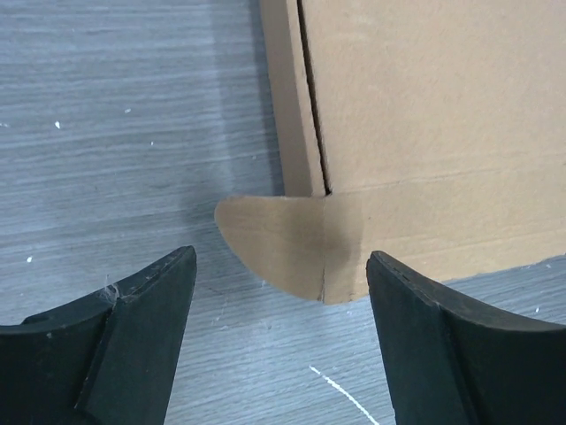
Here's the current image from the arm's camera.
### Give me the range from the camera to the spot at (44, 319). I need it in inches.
Around 3.0 inches.

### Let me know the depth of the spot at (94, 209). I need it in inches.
Around 7.4 inches.

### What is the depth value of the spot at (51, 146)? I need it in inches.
Around 7.3 inches.

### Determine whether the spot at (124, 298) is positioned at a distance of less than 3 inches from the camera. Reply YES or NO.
NO.

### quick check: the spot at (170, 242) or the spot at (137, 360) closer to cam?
The spot at (137, 360).

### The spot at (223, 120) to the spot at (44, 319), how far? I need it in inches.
Around 6.0 inches.

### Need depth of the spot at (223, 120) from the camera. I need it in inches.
Around 8.0 inches.

